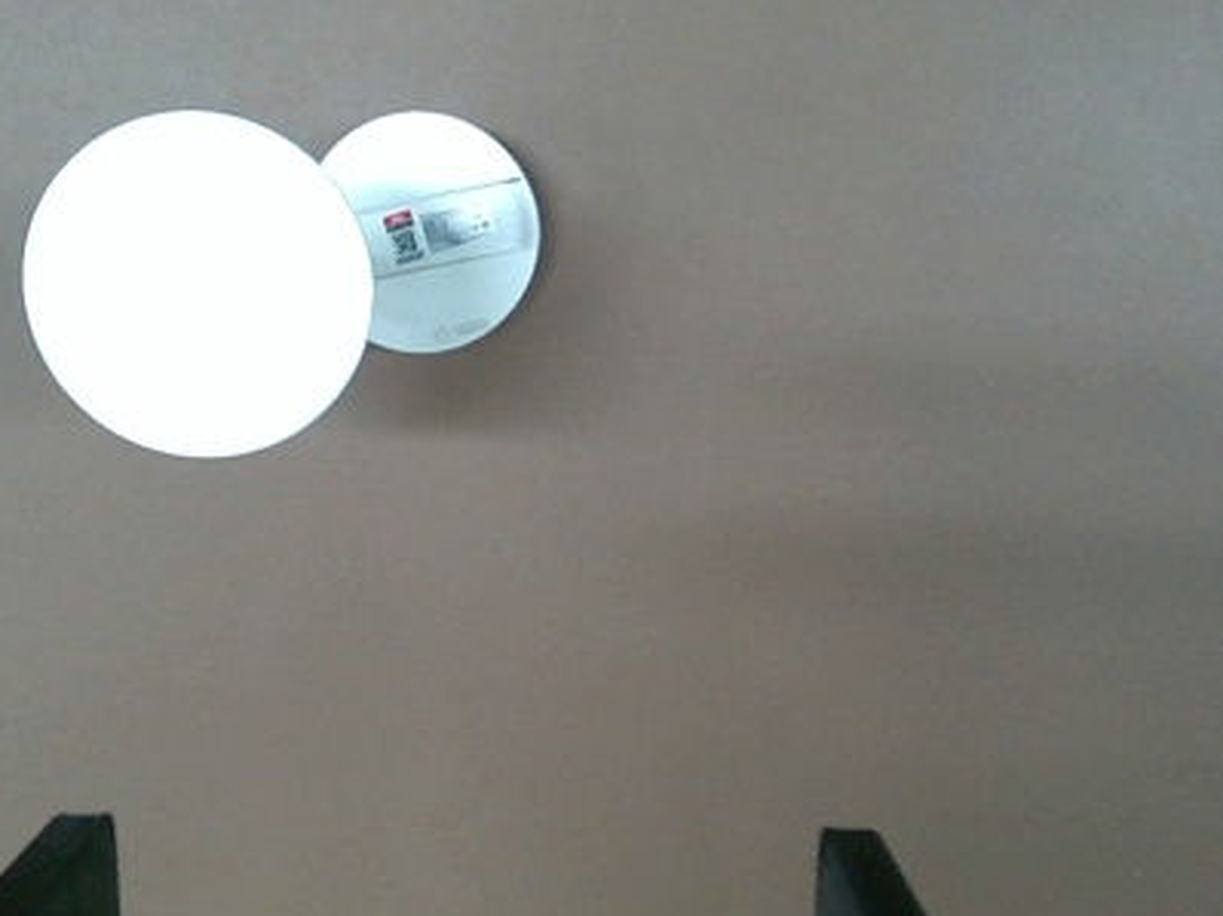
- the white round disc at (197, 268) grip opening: 114 millimetres
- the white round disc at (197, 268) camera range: 401 millimetres
